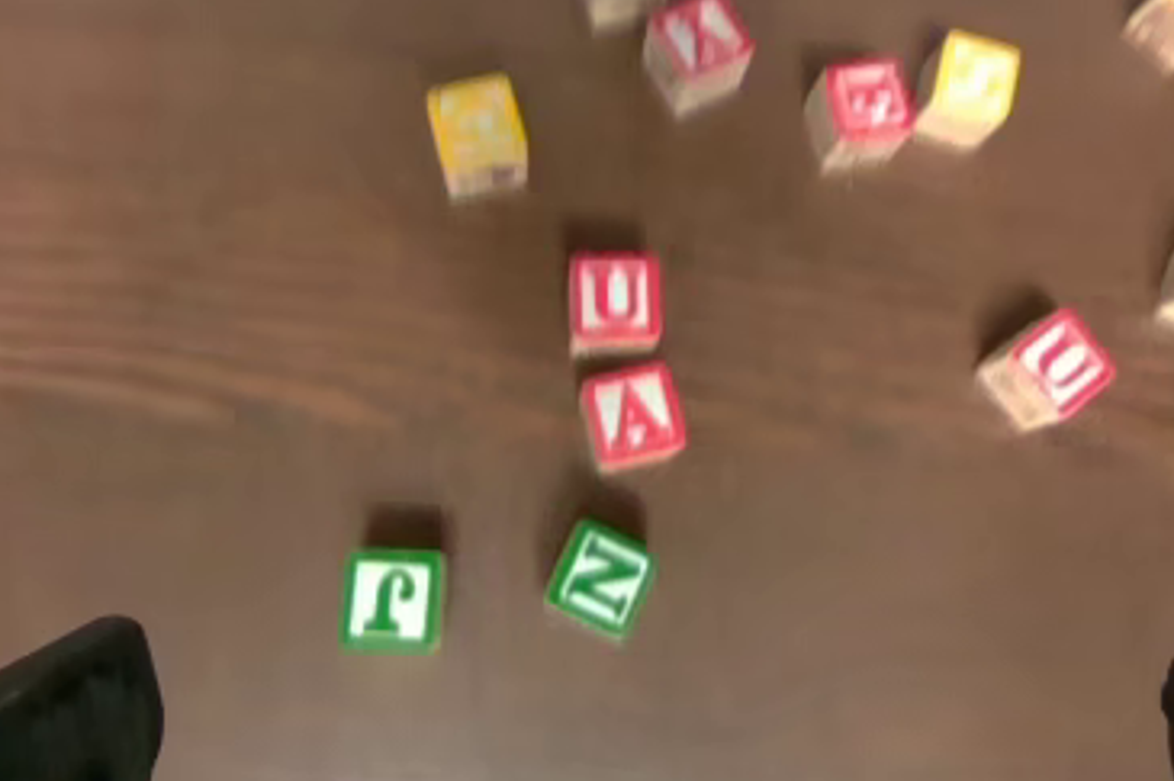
Please check if the yellow-faced cube at (x=972, y=69)'s width goes beyond 1.5 centimeters. (Y/N) -> Y
